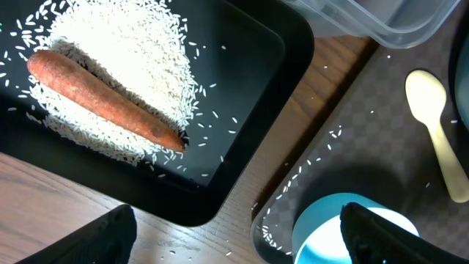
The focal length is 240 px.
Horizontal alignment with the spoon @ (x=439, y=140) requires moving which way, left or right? Right
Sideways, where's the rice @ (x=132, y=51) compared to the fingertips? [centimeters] Left: 8.4 centimeters
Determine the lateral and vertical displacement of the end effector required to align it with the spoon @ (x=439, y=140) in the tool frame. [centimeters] Right: 20.5 centimeters, down: 3.9 centimeters
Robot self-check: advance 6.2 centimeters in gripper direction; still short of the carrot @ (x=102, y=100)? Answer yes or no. Yes
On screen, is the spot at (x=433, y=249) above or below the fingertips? Below
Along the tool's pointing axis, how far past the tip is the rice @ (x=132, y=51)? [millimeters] About 130 millimeters
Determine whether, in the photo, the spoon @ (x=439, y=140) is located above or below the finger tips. Above
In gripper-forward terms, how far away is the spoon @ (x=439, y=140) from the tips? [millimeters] About 139 millimeters
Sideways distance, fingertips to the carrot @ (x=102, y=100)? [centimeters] Left: 10.2 centimeters
